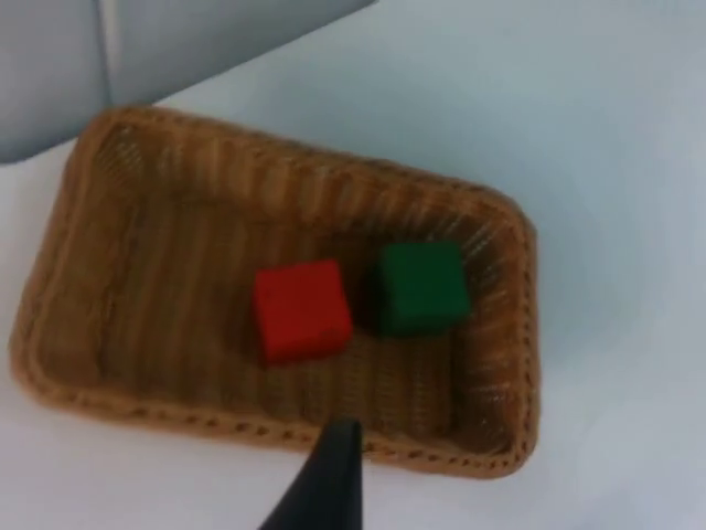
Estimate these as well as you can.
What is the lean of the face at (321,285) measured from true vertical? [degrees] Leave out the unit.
89
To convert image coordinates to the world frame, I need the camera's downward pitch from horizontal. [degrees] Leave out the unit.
61
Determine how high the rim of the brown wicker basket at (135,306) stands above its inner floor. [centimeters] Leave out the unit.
5.6
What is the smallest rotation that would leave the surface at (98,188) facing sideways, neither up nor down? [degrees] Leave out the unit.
19
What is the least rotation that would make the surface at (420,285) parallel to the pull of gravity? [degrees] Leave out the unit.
87
